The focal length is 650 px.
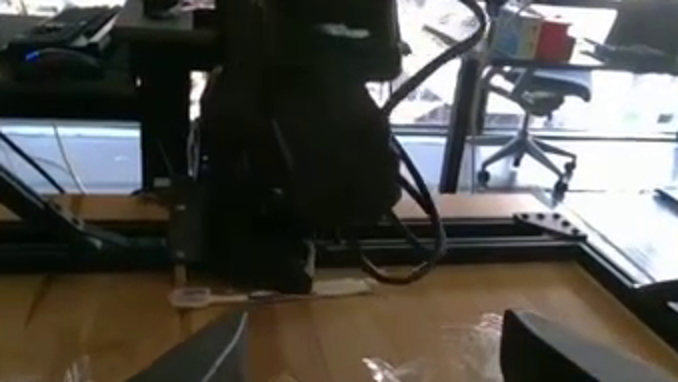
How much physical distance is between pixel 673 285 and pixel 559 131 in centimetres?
321.0

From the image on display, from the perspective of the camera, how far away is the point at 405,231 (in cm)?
68.4

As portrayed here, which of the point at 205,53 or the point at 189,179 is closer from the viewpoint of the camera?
the point at 189,179

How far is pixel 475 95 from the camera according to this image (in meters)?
2.733

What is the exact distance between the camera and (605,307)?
610 mm

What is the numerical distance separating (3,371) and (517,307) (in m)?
0.430

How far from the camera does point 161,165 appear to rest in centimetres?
101.1

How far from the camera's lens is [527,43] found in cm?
218.7

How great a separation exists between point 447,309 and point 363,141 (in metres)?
0.281

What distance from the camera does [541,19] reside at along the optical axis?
216.4 centimetres

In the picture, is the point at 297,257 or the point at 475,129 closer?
the point at 297,257

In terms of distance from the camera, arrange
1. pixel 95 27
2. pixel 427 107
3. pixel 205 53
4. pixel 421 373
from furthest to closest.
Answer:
pixel 427 107, pixel 95 27, pixel 205 53, pixel 421 373

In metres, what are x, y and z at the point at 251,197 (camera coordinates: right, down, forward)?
(-0.078, 0.006, 0.577)

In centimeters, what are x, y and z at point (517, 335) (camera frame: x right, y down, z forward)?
(2.7, 2.2, 9.9)

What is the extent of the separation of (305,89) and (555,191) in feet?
10.186

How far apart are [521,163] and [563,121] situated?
0.423 m

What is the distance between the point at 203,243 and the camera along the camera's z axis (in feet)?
1.957

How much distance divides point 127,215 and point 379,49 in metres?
0.390

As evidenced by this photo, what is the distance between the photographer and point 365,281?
610 mm

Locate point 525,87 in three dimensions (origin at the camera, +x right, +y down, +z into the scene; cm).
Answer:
(88.1, -49.1, 312.2)

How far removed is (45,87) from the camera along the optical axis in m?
0.920

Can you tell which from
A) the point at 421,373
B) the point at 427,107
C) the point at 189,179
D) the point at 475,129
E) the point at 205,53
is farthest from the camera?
the point at 427,107

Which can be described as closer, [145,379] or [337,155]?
[145,379]
